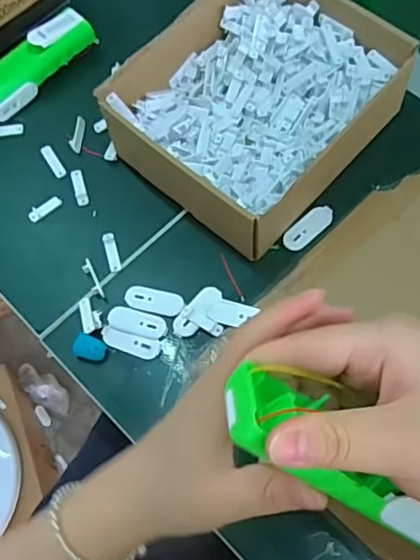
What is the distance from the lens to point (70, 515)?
0.954 ft

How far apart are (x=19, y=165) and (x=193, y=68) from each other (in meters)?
0.18

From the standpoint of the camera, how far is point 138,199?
1.673ft

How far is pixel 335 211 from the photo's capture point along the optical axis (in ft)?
1.59

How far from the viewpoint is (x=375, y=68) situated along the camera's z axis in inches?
19.23

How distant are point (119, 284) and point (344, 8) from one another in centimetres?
30.3

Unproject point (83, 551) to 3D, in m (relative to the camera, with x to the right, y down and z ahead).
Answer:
(-0.067, 0.144, 0.286)

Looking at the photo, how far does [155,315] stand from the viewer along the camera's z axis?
0.46 metres

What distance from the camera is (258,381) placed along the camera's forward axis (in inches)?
9.34

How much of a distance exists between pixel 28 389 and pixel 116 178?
2.510 ft

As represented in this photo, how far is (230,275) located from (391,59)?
22.6 centimetres

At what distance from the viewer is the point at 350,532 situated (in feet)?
1.25

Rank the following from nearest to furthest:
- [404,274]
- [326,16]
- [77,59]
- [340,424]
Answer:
[340,424] < [404,274] < [326,16] < [77,59]

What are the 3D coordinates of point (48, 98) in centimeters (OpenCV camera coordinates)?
(-15.5, -17.2, 55.6)

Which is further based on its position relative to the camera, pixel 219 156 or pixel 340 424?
pixel 219 156

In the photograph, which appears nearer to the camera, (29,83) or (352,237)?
(352,237)

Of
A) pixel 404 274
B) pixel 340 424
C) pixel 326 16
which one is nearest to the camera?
pixel 340 424

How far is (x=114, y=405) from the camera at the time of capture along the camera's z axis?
439 millimetres

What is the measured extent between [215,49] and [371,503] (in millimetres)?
424

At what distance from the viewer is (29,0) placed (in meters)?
0.56

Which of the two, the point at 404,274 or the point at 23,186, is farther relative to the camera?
the point at 23,186

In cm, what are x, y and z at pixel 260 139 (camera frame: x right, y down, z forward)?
(4.4, -12.3, 51.1)

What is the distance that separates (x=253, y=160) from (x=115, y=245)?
0.459 ft
